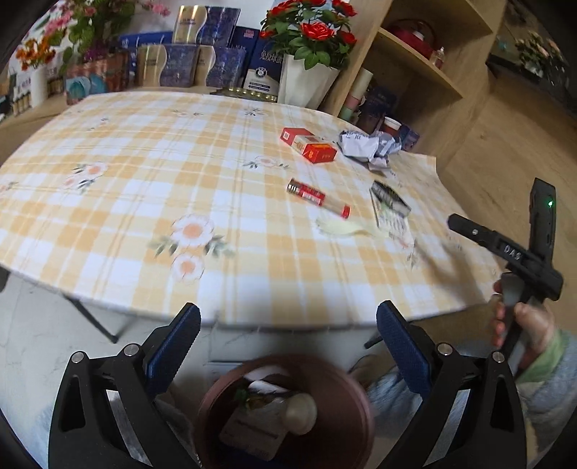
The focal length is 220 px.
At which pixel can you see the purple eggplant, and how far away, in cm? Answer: Not in frame
Depth check: which is nearer the camera, the spot at pixel (351, 242) or the spot at pixel (140, 327)? Answer: The spot at pixel (351, 242)
How far does the spot at pixel (215, 187) lie from the point of view of this shot? Answer: 23.7 centimeters
Is there a red box in view? Return a boolean. Answer: True
Under 14 centimeters from the camera, the plaid table at (144, 188)? Return a boolean. Answer: False
